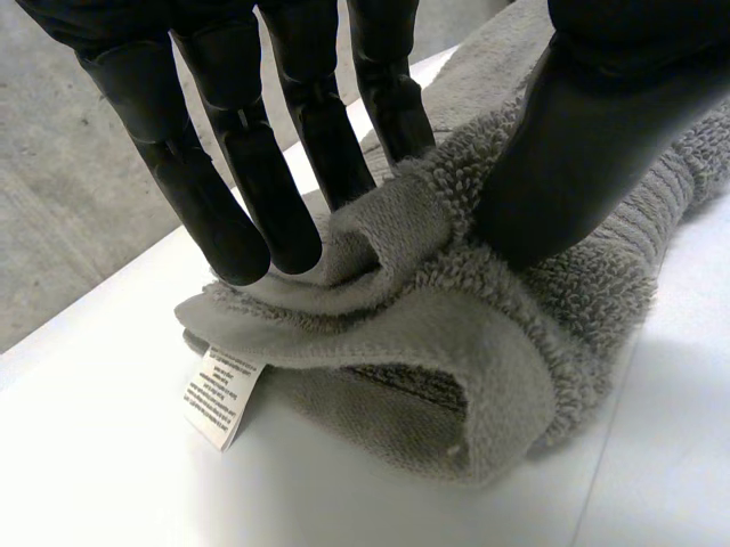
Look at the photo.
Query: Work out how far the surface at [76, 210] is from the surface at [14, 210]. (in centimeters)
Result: 5.5 cm.
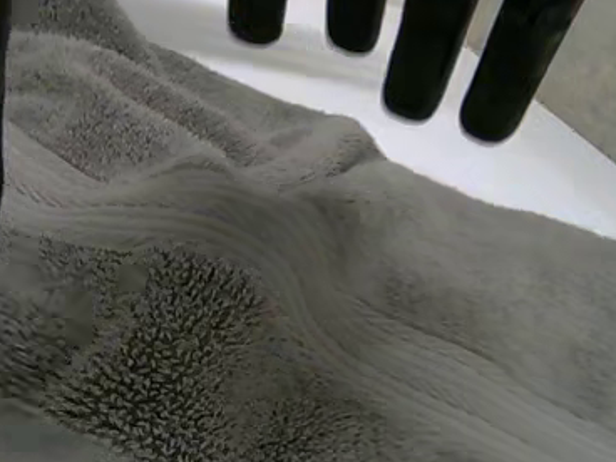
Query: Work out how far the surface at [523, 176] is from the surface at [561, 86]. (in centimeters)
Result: 27.9 cm.
